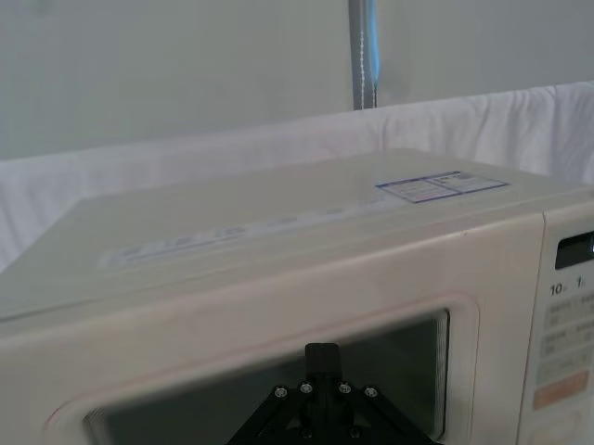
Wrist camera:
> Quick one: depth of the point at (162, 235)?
0.279 meters.
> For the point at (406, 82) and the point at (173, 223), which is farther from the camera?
The point at (406, 82).
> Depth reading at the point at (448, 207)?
0.271 meters.
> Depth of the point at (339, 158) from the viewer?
0.522 meters.
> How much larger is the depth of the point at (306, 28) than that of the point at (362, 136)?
0.163 meters.
